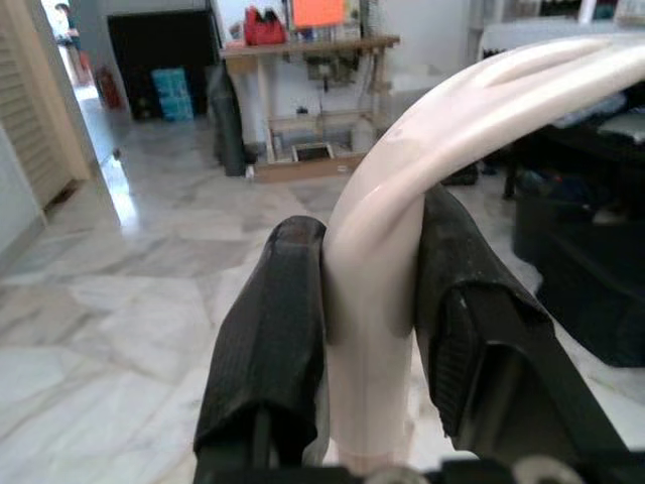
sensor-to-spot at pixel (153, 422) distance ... 977 millimeters
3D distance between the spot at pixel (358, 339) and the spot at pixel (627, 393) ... 1162 millimeters
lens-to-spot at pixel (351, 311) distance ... 79 millimeters
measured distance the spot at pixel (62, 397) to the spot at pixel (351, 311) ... 1257 millimeters
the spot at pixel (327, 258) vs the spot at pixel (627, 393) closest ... the spot at pixel (327, 258)
